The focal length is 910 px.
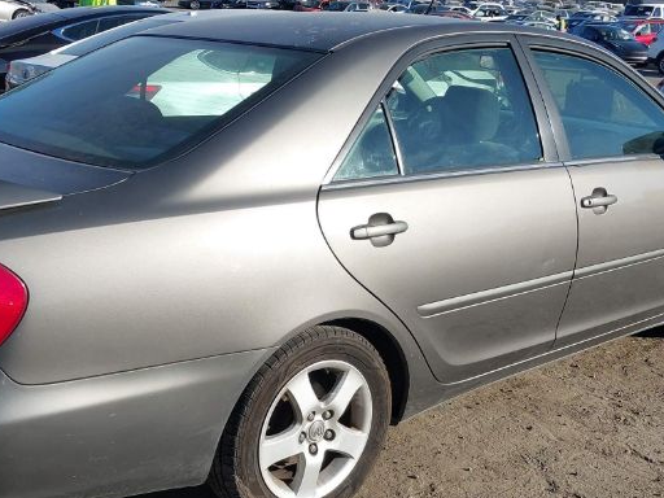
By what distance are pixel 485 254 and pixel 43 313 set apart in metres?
1.65

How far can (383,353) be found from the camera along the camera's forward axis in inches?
124

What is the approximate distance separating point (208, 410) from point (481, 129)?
1.62 metres

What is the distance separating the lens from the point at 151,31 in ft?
12.6

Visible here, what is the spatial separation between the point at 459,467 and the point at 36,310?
1.86 m

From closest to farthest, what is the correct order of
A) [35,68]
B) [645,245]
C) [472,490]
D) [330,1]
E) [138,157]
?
[138,157], [472,490], [645,245], [35,68], [330,1]

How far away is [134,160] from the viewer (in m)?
2.79

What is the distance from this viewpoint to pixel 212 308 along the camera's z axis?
255 centimetres

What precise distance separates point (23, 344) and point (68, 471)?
1.29 ft

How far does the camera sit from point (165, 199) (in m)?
2.57

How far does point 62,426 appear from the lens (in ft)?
7.72

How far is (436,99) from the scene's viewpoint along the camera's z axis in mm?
3433

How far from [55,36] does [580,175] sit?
23.0ft

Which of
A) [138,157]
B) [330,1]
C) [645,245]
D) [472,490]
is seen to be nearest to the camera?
[138,157]

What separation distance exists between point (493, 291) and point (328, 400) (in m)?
0.81

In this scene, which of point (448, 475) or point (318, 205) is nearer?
point (318, 205)

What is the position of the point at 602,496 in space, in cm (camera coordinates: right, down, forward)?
(99, 91, 335)

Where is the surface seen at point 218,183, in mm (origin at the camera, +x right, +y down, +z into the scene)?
(-331, -190, 2665)

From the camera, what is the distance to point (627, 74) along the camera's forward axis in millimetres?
4244

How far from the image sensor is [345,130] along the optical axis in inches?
118

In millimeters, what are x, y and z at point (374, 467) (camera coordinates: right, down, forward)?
(154, 799, 3312)

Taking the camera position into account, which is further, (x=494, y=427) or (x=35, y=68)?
(x=35, y=68)

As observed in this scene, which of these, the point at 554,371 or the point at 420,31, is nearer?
the point at 420,31
